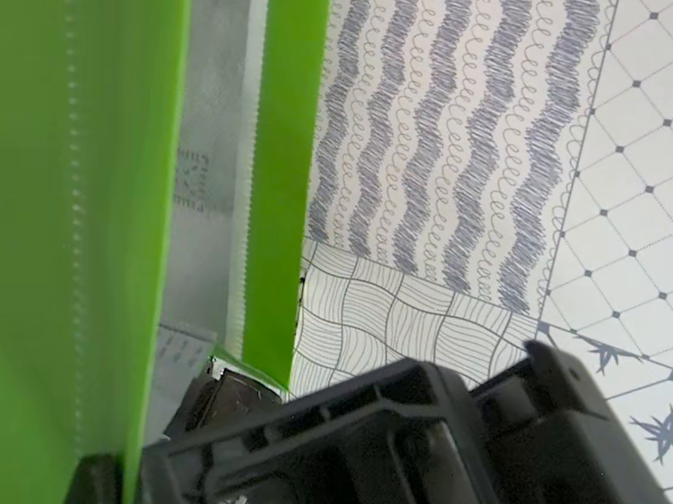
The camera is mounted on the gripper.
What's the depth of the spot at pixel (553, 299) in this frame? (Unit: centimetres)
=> Relative to the camera, the spot at pixel (553, 299) sits at a depth of 74.7 centimetres.
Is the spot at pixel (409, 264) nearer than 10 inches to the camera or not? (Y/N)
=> N
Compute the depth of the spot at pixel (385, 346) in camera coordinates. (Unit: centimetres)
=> The camera is separated from the spot at pixel (385, 346) by 83.3 centimetres.
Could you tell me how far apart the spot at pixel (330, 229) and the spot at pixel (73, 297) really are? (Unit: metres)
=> The vector from the spot at pixel (330, 229) to the spot at pixel (73, 297) has a length of 0.741 metres.
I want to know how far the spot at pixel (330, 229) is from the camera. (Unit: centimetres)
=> The camera sees the spot at pixel (330, 229) at a depth of 83.4 centimetres.
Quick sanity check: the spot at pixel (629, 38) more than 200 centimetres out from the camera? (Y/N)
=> N
